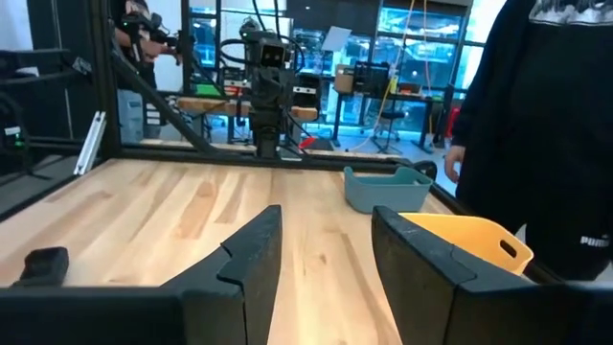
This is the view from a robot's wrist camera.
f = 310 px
I'd like to know which is nearer the camera: point (507, 85) or point (422, 48). Format: JSON
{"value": "point (507, 85)"}
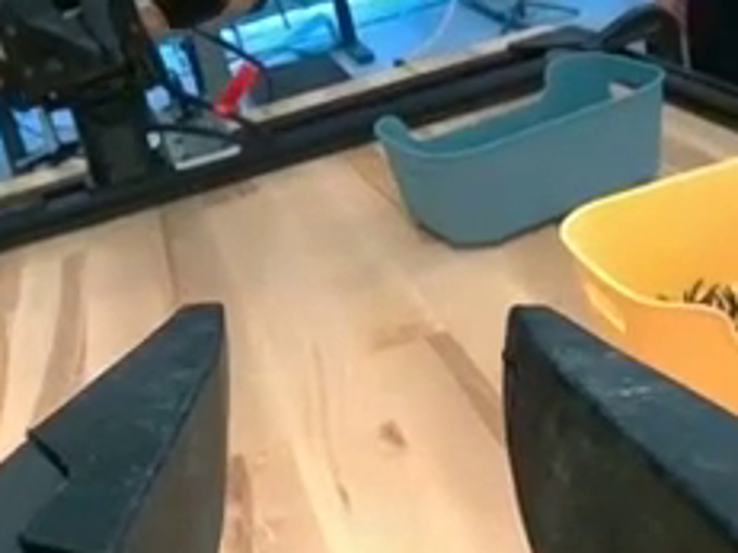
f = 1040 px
I'd like to know which is nearer the camera: point (672, 423) or point (126, 225). Format: JSON
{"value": "point (672, 423)"}
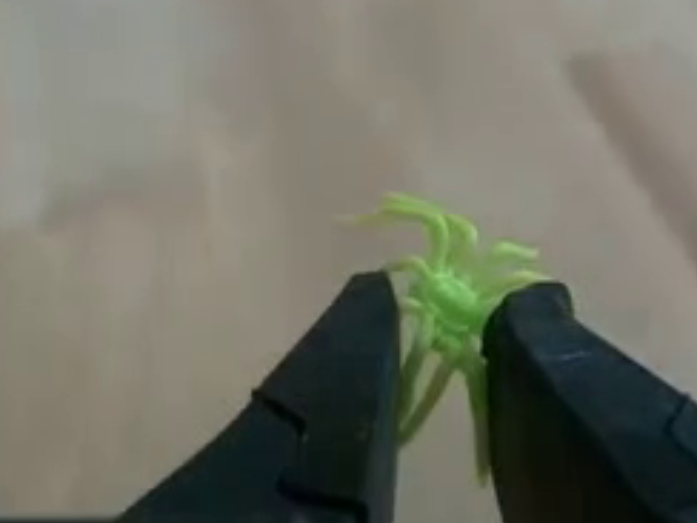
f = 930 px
I'd like to know which is nearer the camera: point (212, 75) or point (69, 358). Format: JSON
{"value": "point (69, 358)"}
